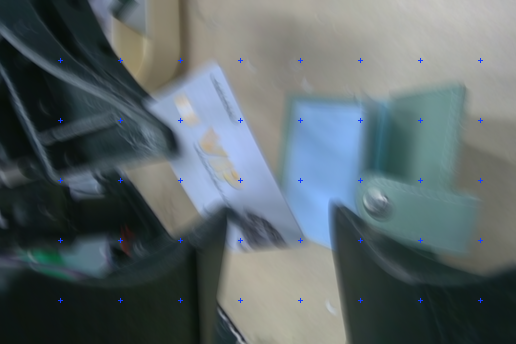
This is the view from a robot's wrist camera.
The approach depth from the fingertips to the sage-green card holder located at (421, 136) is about 0.009 m.
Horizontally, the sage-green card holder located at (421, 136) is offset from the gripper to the right.
